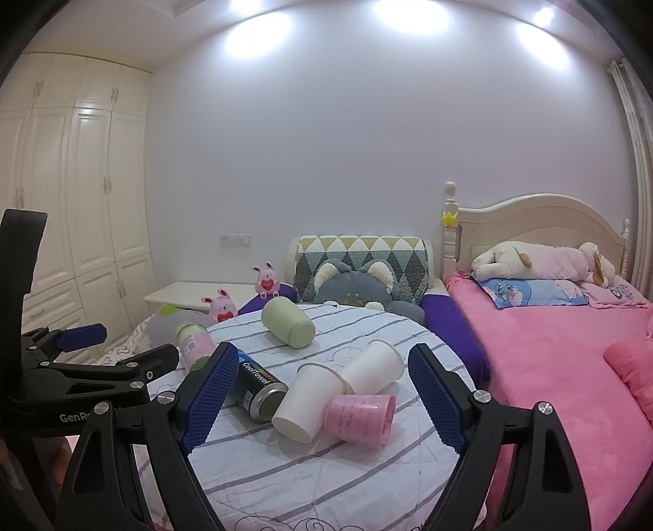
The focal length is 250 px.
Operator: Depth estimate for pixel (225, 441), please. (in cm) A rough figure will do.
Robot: About 25 centimetres from the camera.
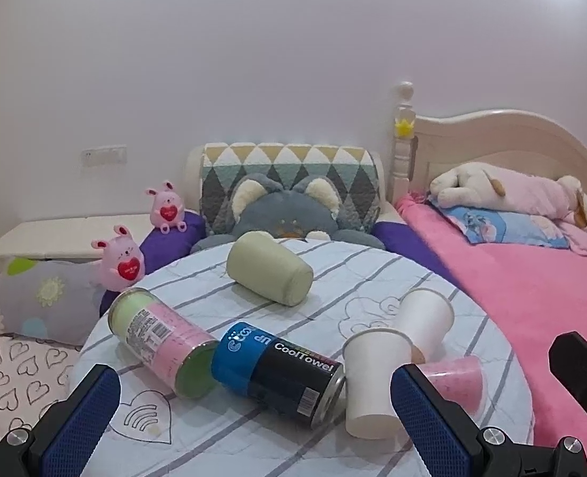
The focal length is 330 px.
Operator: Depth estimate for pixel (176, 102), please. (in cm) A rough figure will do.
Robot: About 122 centimetres from the camera.
